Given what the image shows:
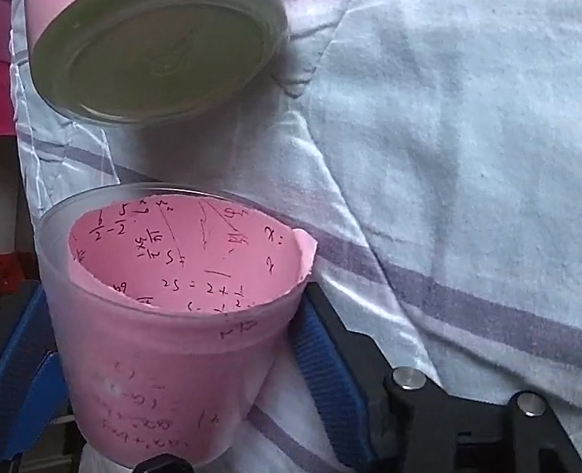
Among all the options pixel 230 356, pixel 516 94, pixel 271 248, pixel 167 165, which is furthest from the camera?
pixel 167 165

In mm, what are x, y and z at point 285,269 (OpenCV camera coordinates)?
(-1, 8, 117)

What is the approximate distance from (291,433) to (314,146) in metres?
0.083

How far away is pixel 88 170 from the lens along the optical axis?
0.218 metres

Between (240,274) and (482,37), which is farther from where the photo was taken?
(240,274)

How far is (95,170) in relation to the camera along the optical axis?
0.213m

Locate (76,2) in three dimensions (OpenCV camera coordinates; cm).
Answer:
(-4.1, -4.6, 7.5)

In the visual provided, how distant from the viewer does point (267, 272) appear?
0.121m

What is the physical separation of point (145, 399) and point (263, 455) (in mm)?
60

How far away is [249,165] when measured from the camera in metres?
0.133

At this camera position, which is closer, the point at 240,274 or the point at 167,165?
the point at 240,274

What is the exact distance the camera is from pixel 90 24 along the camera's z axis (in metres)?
0.079

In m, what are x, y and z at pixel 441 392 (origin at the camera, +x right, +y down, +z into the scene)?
(0.030, 0.030, 0.082)

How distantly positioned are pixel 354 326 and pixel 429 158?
0.144ft

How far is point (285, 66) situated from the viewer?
0.385 ft

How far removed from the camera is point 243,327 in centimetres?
9.3

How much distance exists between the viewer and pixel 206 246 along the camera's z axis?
126 mm

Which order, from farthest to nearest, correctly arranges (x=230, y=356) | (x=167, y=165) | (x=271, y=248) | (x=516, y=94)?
1. (x=167, y=165)
2. (x=271, y=248)
3. (x=230, y=356)
4. (x=516, y=94)

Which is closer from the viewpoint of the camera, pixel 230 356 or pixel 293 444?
pixel 230 356

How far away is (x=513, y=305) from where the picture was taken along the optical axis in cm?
8.1

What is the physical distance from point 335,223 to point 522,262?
49mm

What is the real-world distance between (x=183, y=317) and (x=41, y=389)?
0.408 feet

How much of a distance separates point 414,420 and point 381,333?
0.107 feet
